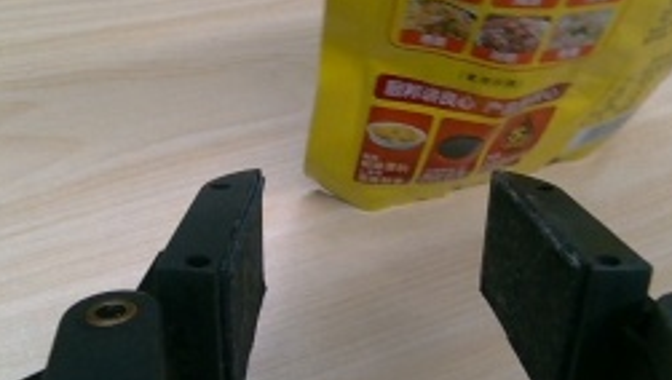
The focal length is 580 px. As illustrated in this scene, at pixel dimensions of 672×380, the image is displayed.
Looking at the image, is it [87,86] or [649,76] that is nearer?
[649,76]

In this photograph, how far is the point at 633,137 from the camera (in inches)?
8.42

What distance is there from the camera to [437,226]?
0.179 metres

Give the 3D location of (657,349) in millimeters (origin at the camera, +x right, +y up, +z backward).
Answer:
(39, -20, -70)

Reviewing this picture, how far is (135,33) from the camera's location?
0.713ft

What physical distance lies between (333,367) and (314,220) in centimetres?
4.6

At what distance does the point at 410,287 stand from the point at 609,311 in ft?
0.296

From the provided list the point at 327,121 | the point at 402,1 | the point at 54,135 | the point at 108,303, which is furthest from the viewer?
the point at 54,135

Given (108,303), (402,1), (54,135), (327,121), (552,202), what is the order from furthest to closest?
(54,135)
(327,121)
(402,1)
(552,202)
(108,303)

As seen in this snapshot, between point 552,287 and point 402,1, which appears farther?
point 402,1

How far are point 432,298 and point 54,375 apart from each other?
11.8 centimetres

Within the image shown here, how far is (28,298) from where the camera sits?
0.150 m

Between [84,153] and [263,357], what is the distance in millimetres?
86

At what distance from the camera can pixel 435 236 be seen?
0.580ft

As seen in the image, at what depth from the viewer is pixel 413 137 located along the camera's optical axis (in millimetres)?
152

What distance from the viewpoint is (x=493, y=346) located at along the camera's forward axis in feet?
0.517

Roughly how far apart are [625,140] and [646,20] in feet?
0.282

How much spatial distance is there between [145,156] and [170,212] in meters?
0.023

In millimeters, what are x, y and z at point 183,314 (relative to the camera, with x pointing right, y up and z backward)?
(-21, -17, -78)

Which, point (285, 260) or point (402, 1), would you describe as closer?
point (402, 1)

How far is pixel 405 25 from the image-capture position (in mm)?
128

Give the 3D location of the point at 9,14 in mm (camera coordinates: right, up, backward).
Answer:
(-121, 64, -217)

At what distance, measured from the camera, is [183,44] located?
0.217m
